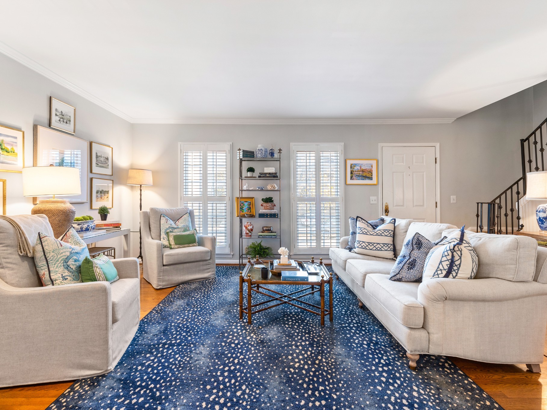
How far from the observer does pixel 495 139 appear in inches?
182

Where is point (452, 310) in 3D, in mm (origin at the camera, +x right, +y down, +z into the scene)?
(1157, 681, 1737)

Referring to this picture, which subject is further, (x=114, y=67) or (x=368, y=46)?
(x=114, y=67)

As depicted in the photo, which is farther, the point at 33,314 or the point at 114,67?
the point at 114,67

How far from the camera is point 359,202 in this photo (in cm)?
472

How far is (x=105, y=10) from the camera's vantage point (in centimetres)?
198

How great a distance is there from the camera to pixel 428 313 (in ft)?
5.76

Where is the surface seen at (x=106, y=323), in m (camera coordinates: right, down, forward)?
(-1.04, 0.74, 1.70)

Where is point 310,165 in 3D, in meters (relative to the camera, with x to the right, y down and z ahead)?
(0.65, -0.68, 4.73)

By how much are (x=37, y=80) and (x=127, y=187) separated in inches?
80.7

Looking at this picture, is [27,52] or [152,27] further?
[27,52]

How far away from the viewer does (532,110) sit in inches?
177

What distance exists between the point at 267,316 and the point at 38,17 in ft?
10.2

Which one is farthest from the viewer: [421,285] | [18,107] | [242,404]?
[18,107]

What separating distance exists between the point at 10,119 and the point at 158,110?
1887mm

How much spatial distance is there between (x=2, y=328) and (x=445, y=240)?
302cm

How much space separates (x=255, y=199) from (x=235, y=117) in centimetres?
144

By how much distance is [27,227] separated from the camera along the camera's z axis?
174 cm

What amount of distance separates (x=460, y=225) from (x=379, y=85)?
3.09 m

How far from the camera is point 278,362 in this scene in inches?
73.7

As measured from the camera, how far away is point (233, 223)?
474 cm

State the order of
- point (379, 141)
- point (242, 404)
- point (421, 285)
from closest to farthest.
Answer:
point (242, 404) → point (421, 285) → point (379, 141)

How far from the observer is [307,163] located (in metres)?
4.73
